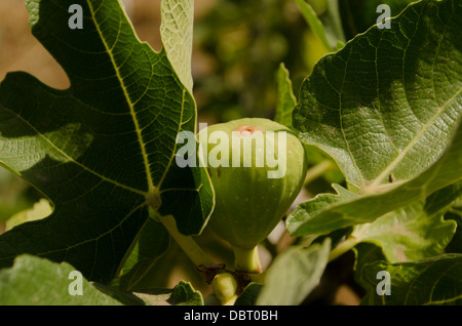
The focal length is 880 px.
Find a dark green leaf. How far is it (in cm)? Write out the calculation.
Location: (284, 97)
Opposite edges: (281, 63), (287, 127)
Apparent span = √((287 - 281)² + (127 - 63)²) = 64 px
Actual span ≈ 2.7 cm
Distance = focal length · actual span / apparent span = 880 · 2.7 / 64 = 37.1 cm
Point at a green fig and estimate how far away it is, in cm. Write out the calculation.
Location: (251, 181)
Opposite edges: (244, 270), (257, 118)
Apparent span = √((257 - 244)² + (270 - 118)²) = 153 px
Actual span ≈ 5.2 cm
Distance = focal length · actual span / apparent span = 880 · 5.2 / 153 = 29.9 cm
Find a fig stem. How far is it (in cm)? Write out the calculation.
Location: (186, 242)
Opposite edges: (161, 216), (206, 263)
Apparent span = √((206 - 161)² + (263 - 216)²) = 65 px
Actual span ≈ 2.4 cm
Distance = focal length · actual span / apparent span = 880 · 2.4 / 65 = 32.5 cm
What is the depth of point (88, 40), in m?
0.297
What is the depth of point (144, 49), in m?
0.298
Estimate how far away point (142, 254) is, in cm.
35.6
